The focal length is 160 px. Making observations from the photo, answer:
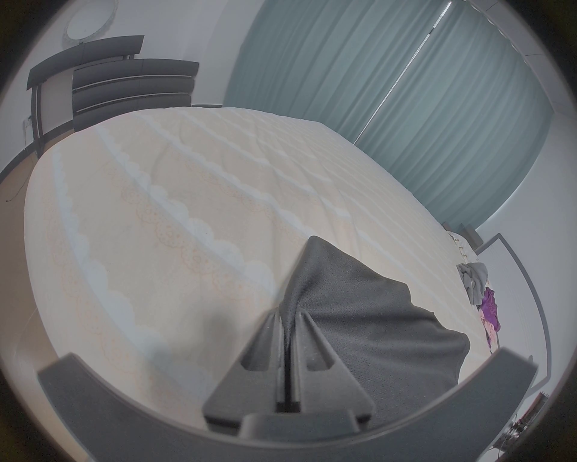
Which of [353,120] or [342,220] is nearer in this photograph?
[342,220]

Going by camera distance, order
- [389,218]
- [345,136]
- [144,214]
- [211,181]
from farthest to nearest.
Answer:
1. [345,136]
2. [389,218]
3. [211,181]
4. [144,214]

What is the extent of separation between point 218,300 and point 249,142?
0.25 m

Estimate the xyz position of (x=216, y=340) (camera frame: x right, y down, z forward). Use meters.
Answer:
(-0.040, 0.061, 0.072)

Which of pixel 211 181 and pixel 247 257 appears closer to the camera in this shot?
pixel 247 257

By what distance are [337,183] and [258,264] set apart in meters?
0.24

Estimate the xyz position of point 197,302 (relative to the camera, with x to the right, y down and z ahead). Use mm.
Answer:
(-53, 42, 80)

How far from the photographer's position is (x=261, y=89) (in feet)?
4.25

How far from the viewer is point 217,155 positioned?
0.18 metres

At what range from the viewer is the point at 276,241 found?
13.6 centimetres

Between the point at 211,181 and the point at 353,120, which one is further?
the point at 353,120

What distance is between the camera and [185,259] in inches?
3.59

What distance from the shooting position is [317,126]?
2.755 feet

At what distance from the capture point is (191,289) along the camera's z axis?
0.08 meters

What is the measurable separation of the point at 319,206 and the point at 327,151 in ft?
1.09

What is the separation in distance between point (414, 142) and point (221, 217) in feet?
5.46

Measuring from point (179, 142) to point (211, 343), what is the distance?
22.5 centimetres

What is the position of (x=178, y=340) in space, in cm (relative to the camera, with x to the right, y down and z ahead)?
(-5.9, 5.9, 6.3)

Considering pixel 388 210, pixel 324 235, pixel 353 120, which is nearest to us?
pixel 324 235

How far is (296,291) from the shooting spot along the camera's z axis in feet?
0.34

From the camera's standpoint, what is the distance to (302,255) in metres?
0.14

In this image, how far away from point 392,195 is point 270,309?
604 millimetres

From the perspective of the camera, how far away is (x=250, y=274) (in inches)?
4.16
